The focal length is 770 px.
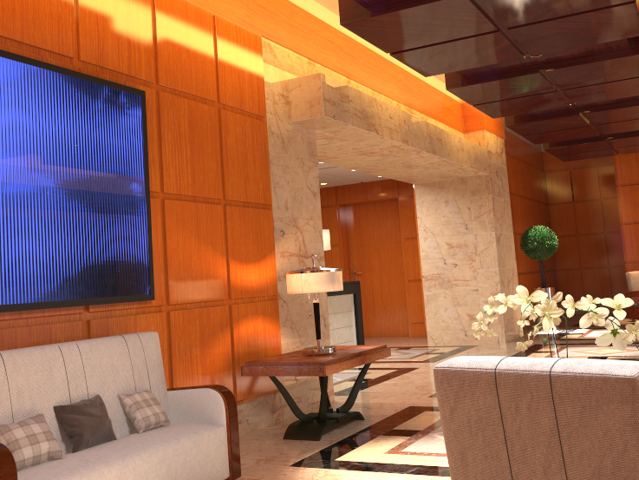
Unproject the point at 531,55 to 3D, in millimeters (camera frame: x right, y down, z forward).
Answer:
(2121, -1847, 7690)

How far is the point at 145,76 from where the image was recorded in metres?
5.38

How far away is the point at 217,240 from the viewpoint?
603cm

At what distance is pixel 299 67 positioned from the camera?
7.68 metres

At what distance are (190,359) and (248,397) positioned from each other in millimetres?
882

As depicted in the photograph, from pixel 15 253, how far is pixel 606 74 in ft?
22.9

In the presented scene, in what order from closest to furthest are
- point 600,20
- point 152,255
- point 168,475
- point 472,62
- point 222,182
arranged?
point 168,475, point 152,255, point 222,182, point 600,20, point 472,62

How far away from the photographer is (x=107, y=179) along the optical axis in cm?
487

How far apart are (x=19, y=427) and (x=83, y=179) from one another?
1.63 m

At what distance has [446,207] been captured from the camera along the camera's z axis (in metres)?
13.1

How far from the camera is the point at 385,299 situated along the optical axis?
604 inches

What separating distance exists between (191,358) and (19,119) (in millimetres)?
2190

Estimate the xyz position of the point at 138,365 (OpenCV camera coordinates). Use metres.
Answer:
(-1.09, 0.76, 4.64)

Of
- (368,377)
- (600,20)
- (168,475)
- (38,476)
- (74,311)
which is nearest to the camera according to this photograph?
(38,476)

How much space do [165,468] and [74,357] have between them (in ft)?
2.56

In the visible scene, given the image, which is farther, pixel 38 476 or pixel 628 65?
pixel 628 65

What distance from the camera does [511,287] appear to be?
13.4 m

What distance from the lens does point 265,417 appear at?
6556 mm

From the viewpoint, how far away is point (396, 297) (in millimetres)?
15244

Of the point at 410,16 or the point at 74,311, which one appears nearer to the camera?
the point at 74,311

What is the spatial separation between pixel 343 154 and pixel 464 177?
152 inches

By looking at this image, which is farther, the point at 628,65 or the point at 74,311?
the point at 628,65

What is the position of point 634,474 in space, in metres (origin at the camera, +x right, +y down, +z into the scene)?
(0.67, 0.50, 1.71)
